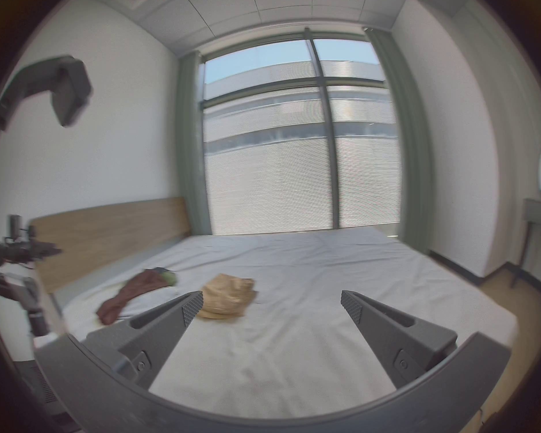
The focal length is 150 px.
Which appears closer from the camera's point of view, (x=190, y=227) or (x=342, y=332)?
(x=342, y=332)

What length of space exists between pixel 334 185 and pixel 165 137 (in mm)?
1878

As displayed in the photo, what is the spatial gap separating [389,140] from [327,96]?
2.615 ft

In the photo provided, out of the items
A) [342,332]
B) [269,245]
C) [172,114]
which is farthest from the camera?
[172,114]

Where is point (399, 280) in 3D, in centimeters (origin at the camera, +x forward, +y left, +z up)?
(49.8, -57.3, -28.2)

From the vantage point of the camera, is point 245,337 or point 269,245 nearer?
point 245,337

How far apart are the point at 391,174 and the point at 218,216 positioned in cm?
195.7

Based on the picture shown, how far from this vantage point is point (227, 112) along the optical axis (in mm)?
1518

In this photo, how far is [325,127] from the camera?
133.8 cm

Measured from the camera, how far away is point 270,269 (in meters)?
0.786

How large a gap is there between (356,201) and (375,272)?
3.113 feet

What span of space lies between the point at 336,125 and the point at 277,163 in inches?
28.86

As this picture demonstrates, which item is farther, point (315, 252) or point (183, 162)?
point (183, 162)

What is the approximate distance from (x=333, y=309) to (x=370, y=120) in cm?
174.0

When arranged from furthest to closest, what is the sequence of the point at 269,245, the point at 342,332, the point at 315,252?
the point at 269,245, the point at 315,252, the point at 342,332

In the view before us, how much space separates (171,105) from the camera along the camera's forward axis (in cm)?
132.7

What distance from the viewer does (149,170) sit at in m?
1.136

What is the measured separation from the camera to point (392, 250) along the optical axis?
2.575 feet

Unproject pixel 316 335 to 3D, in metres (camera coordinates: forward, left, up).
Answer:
(0.347, -0.132, -0.341)

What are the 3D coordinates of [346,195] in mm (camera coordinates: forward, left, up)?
(1386, -762, 209)

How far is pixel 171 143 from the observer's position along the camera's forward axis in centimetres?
140.3

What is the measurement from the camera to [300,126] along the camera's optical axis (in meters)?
1.437

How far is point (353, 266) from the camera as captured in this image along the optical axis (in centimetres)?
69.7
